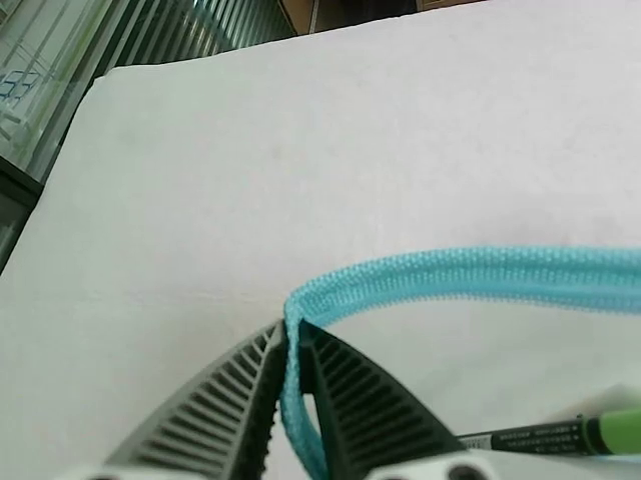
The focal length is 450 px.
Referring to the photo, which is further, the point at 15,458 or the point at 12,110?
the point at 12,110

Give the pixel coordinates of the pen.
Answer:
(571, 436)

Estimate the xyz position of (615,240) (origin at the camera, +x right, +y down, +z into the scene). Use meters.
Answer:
(0.178, 0.000, 0.275)

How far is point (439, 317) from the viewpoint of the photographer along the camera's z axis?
285 mm

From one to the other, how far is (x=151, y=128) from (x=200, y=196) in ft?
0.345

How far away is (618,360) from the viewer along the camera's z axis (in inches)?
9.50

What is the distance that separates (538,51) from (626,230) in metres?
0.151

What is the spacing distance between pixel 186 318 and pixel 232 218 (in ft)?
0.284

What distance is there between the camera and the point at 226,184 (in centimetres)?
38.4

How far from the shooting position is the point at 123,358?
0.348m

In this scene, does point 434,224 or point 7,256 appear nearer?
point 434,224

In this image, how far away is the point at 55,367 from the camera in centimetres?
36.5

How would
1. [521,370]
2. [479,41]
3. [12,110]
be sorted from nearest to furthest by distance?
[521,370] < [479,41] < [12,110]

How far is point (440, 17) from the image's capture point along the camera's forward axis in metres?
0.379

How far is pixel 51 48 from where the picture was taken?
0.561 m

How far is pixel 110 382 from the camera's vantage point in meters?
0.344

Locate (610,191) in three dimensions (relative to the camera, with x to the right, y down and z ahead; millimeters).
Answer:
(182, -31, 286)

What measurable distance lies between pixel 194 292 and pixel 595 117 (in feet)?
1.025
